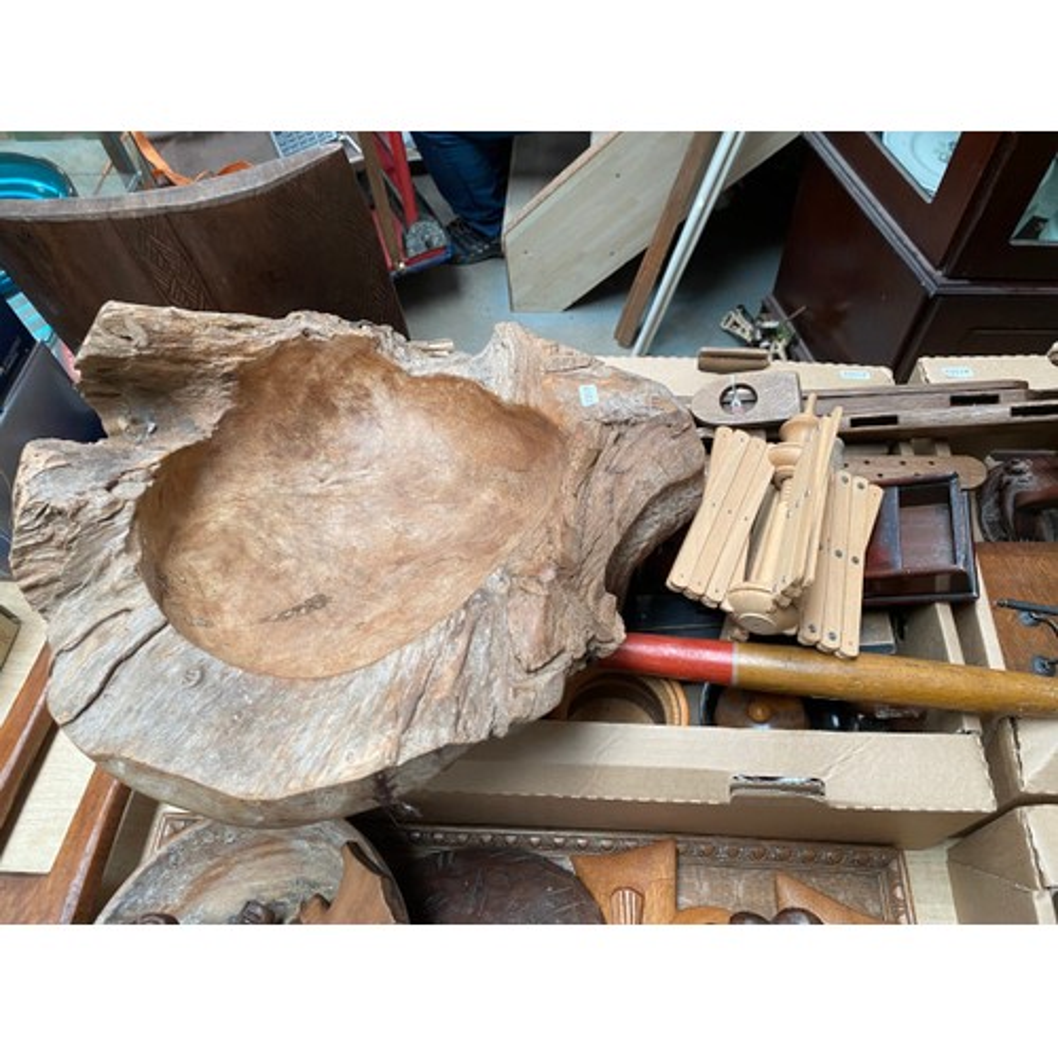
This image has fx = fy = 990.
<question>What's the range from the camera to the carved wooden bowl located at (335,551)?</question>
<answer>about 747 millimeters</answer>
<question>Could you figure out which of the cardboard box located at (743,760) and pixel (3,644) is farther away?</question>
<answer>pixel (3,644)</answer>
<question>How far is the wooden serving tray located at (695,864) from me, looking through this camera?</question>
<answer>about 814 millimeters</answer>
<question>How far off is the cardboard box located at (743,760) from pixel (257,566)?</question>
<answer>about 381 millimeters</answer>
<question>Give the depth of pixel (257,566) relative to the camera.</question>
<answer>about 725 millimeters</answer>
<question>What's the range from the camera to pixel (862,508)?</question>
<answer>about 778 millimeters</answer>
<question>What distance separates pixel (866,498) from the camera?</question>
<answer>about 783 millimeters</answer>
